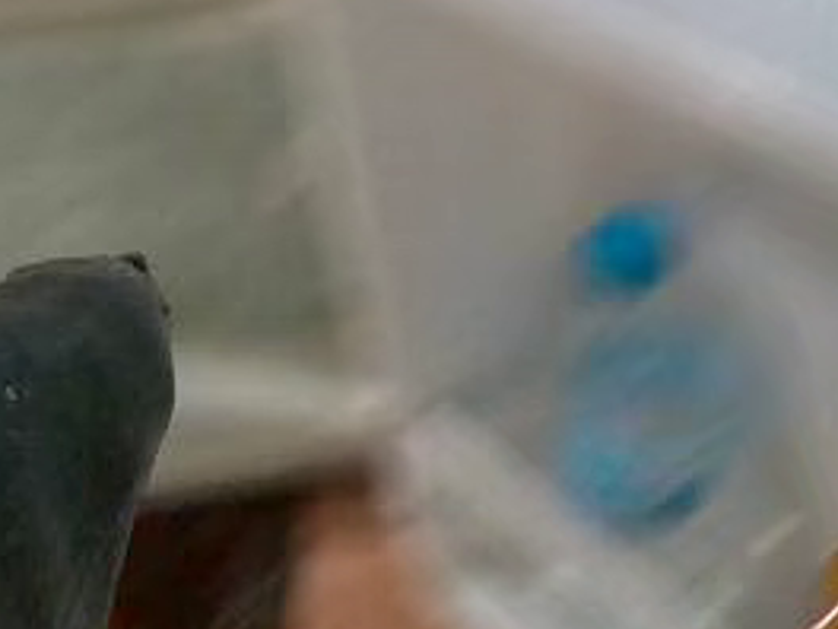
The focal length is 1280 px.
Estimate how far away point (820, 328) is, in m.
0.406
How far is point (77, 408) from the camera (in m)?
0.080
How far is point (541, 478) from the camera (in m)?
0.512
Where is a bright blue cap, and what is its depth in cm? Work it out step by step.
Pixel: (626, 252)
Opposite edges: (576, 249), (684, 249)
Size in pixels = 684 - 576 = 108 px
True size: about 3.7 cm
Depth = focal length * true size / size in pixels = 1280 * 3.7 / 108 = 43.9 cm
